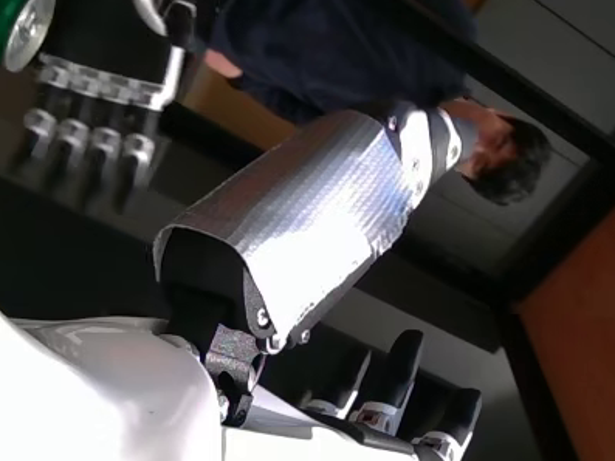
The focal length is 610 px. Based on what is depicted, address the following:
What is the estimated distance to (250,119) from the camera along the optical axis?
2.54 meters

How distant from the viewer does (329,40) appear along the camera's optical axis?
4.214ft

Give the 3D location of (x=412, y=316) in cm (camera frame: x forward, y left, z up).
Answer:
(266.2, -46.7, -38.1)

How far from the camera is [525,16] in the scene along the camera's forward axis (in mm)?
2334

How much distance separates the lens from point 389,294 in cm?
267.0

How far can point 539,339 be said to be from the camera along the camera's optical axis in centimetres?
90.4

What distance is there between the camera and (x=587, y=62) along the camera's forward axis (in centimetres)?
240.8

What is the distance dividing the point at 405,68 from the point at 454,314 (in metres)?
1.76

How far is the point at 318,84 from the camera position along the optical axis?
1.32 m

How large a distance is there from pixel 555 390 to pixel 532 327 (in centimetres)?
13.5

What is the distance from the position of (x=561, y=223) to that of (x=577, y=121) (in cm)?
17.7

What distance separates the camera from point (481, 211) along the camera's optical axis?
9.047ft

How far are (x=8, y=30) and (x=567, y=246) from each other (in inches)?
32.78

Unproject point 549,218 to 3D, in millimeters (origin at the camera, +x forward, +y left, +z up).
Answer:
(2759, -1125, 54)

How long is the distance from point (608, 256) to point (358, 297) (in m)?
1.82

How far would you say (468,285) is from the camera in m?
0.97

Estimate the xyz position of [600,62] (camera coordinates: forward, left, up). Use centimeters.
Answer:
(240.4, -119.3, 68.6)
